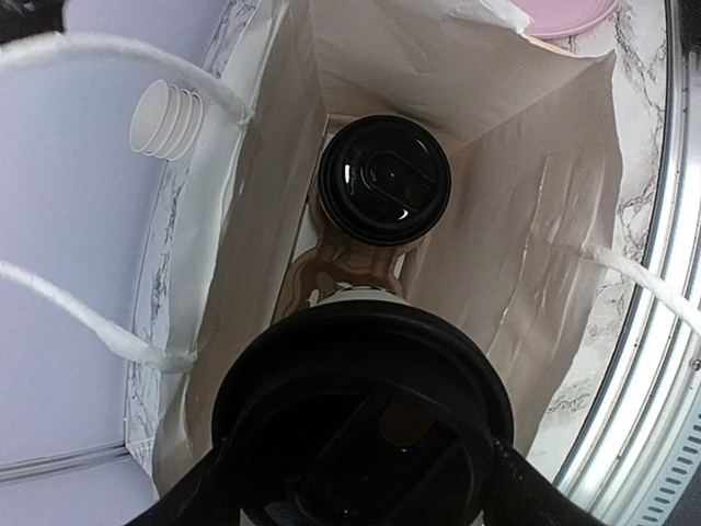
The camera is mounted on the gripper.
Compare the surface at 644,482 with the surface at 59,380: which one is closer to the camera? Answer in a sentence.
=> The surface at 644,482 is closest.
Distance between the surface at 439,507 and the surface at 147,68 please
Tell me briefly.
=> 714 mm or so.
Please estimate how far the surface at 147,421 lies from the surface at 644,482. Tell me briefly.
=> Around 766 mm.
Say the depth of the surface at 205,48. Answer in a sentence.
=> It's about 582 mm away.
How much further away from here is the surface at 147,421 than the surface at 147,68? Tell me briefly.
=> Just about 82 mm.
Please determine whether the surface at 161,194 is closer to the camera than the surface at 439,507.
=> No
